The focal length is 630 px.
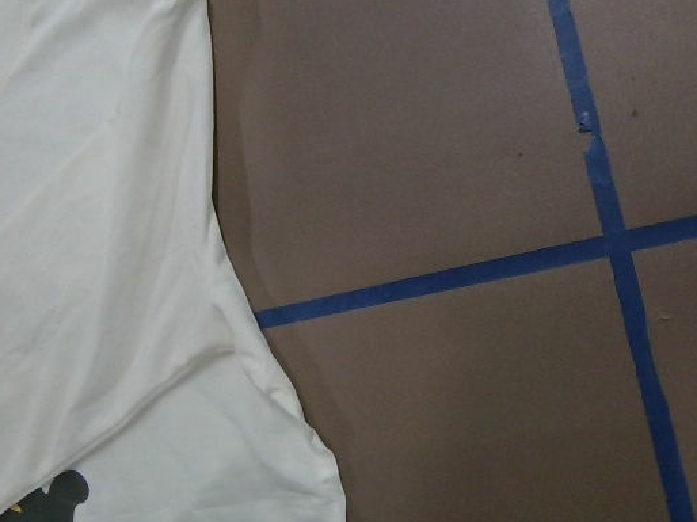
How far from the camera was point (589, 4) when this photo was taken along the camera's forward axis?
294 millimetres

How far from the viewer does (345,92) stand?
13.09 inches

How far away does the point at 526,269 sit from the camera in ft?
0.971

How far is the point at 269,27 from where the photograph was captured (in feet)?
1.151

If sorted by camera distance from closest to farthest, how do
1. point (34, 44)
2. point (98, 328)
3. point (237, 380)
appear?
1. point (237, 380)
2. point (98, 328)
3. point (34, 44)

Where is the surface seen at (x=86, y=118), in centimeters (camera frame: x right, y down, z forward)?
(-15.9, -8.6, 38.6)

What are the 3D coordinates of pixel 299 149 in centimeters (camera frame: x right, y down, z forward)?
(-2.7, -6.0, 33.9)

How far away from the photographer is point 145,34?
1.220ft

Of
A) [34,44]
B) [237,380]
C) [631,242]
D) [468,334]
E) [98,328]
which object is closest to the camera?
[631,242]

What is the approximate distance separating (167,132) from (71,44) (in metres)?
0.099

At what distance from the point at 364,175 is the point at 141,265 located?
5.42 inches

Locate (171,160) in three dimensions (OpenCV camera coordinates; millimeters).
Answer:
(-100, -57, 358)

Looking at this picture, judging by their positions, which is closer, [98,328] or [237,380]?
[237,380]

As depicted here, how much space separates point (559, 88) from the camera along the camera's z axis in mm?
296

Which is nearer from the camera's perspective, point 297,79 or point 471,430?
point 471,430

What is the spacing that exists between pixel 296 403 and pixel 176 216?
0.124m

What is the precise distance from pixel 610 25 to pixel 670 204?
90 millimetres

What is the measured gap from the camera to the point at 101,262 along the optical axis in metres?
0.372

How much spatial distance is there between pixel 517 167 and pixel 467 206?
0.100 feet

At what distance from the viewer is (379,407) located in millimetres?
315

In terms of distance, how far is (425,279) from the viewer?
31.2 centimetres

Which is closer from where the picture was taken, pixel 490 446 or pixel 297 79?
pixel 490 446

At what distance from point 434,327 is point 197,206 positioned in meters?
0.145
